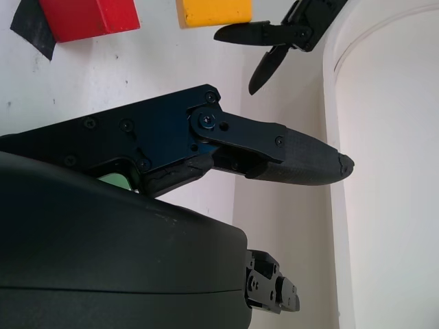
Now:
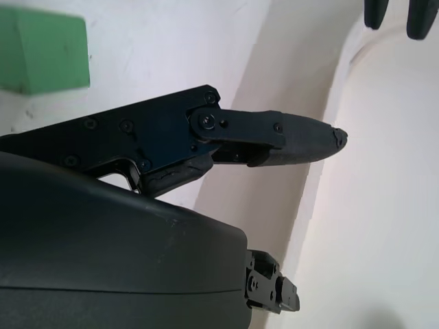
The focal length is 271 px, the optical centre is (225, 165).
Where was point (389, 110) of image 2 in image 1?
[386, 110]
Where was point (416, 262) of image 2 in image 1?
out of view
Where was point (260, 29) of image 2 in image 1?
[241, 71]
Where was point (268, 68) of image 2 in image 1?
[259, 104]
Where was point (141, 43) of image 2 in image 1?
hidden
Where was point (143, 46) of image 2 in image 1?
hidden
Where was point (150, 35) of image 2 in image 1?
hidden
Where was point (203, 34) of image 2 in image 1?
hidden
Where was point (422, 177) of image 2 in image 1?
out of view
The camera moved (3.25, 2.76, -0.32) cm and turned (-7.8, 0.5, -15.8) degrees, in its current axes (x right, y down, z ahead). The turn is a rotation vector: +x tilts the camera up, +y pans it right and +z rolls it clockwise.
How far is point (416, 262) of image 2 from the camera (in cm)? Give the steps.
Match in image 1: out of view, so can't triangulate
Depth by eye ≈ 69.1 cm
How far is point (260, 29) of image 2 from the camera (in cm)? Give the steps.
Match in image 1: (241, 71)
Lens distortion: small
Without the rotation = (241, 71) rotated by (7.8, -0.5, 15.8) degrees = (271, 36)
Disparity in x = 271 - 260 = 11 px
Pixels from centre = 271 - 225 = 46 px
Depth = (focal length · move right - pixels from centre · move ahead) / disparity = (271 · 3.25 - 46 · (-0.32)) / 11 = (880.75 - (-14.72)) / 11 = 895.47 / 11 = 81.4 cm
